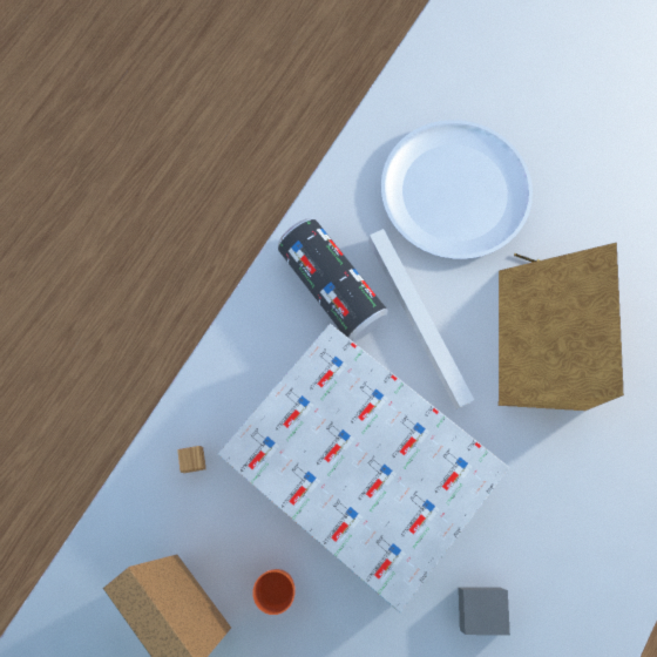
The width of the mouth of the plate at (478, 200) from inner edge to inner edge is 0.163 metres.
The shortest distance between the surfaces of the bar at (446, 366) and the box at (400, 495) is 0.026 metres.
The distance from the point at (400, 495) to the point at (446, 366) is 0.150 metres.
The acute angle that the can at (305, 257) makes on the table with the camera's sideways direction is 53 degrees.
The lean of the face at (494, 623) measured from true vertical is 90 degrees.
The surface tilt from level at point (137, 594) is 1 degree.
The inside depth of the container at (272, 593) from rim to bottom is 0.049 metres.
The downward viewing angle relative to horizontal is 75 degrees.
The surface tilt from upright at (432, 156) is 90 degrees.
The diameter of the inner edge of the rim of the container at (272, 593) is 0.036 metres.
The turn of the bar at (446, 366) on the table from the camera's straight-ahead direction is 27 degrees.
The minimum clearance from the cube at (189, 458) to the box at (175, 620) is 0.079 metres.
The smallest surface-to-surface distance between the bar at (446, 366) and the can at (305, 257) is 0.022 metres.
